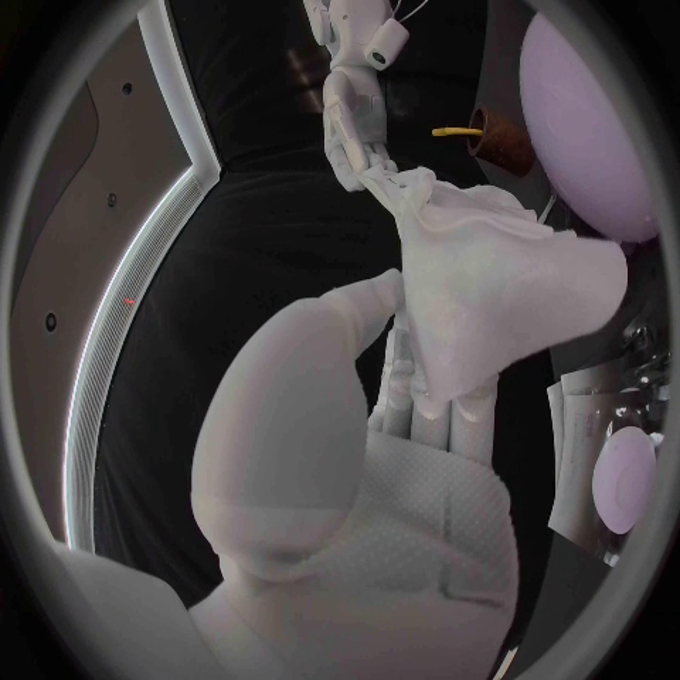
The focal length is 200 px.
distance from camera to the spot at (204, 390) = 0.573 metres
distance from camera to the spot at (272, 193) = 0.934 metres
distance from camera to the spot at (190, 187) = 0.946 metres
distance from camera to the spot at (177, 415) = 0.546 metres
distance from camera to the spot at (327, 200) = 0.837 metres
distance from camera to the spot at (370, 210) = 0.778 metres
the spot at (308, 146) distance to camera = 1.012 metres
